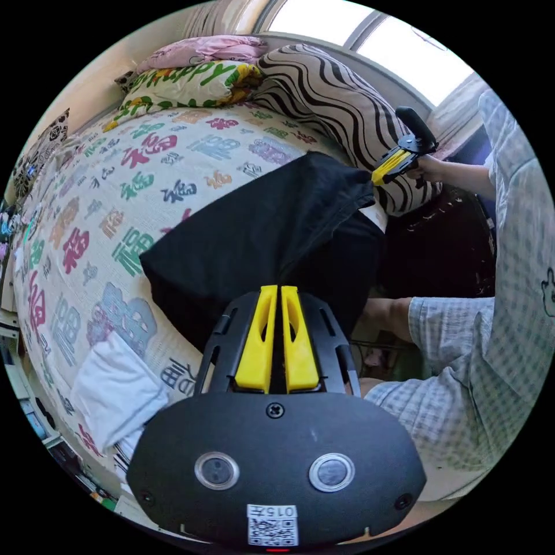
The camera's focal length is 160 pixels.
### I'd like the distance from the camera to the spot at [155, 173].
~32.0cm.

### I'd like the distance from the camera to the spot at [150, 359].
~23.5cm.

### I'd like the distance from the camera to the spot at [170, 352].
~25.3cm.

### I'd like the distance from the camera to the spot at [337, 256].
~41.4cm.

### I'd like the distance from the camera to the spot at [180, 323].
~26.4cm.

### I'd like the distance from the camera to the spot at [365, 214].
~52.5cm.

